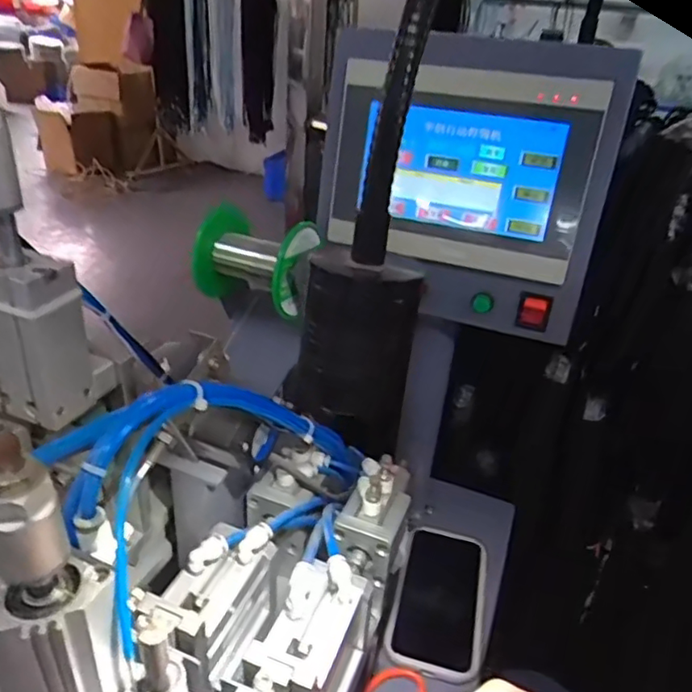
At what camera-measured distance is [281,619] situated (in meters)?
0.357

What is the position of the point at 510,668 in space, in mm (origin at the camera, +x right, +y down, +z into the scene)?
(244, 477, 878)

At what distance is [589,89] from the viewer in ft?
1.284

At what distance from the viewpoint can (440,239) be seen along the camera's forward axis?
1.556 feet

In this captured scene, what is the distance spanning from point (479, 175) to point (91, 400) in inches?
12.35

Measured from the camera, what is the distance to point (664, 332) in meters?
0.575

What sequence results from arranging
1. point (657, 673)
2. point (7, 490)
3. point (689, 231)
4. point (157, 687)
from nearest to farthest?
point (7, 490)
point (157, 687)
point (689, 231)
point (657, 673)

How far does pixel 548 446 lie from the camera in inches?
26.77

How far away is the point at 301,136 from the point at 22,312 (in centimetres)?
65.8

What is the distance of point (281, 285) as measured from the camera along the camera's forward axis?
1.323ft

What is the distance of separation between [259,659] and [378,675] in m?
0.224

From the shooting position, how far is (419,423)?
1.988 feet

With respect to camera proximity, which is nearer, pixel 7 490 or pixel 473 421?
pixel 7 490

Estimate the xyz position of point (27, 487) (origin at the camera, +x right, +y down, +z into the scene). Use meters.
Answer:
(-0.106, 0.047, 0.198)

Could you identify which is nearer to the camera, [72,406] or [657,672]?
[72,406]

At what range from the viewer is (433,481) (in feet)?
2.289

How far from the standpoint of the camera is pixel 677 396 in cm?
58.4

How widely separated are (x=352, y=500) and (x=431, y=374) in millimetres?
172

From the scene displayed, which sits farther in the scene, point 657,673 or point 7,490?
point 657,673

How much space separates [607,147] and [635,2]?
0.828m

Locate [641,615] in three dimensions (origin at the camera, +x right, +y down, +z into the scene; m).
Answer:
(0.416, 0.379, 0.833)

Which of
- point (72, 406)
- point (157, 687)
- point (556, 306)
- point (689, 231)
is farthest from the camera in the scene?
point (689, 231)

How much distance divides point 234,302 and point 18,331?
0.606ft
